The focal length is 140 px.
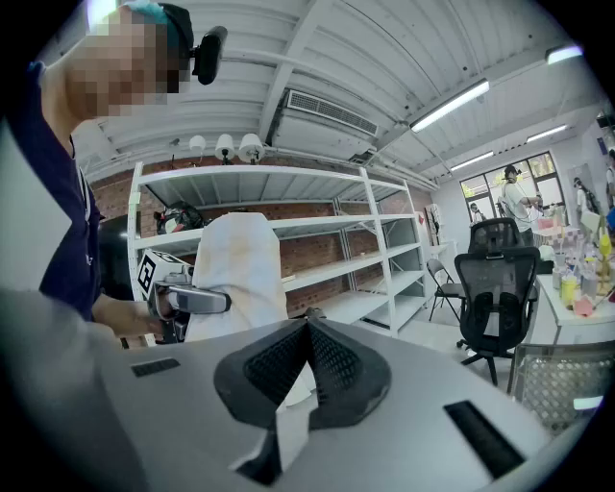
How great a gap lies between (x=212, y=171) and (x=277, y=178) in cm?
49.5

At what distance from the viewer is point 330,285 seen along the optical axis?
1.781 m

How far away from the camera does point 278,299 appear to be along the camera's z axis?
0.201 m

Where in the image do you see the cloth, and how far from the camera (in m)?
[240, 258], 0.196 m

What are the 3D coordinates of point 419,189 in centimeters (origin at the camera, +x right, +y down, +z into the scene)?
(341.3, -172.9, 365.8)

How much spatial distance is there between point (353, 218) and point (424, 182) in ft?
12.561

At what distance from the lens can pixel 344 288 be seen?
187.7cm

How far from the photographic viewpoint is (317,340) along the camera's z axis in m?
0.087

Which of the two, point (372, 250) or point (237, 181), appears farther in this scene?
point (372, 250)

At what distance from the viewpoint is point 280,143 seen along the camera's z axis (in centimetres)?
152.5

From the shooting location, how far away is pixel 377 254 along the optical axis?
5.037 ft

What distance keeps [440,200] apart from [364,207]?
399.7 cm

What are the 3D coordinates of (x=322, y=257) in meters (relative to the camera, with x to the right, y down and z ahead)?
(0.173, 0.139, 1.786)

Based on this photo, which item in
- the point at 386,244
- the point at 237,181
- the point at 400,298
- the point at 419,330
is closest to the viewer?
the point at 237,181

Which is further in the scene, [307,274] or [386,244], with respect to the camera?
[386,244]

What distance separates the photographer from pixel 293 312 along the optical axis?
151.0cm

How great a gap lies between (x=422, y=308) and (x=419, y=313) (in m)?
0.165

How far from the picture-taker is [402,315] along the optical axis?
4.948ft
